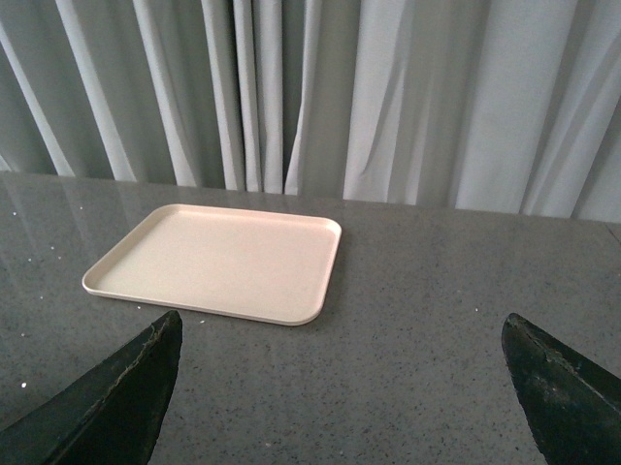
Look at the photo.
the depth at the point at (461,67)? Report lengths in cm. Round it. 54 cm
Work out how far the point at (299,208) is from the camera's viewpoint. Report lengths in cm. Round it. 66 cm
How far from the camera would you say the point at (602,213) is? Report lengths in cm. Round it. 60 cm
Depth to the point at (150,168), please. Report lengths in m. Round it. 0.77 m
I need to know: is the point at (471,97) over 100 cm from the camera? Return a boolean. false
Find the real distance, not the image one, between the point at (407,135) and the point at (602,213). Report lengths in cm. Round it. 33 cm
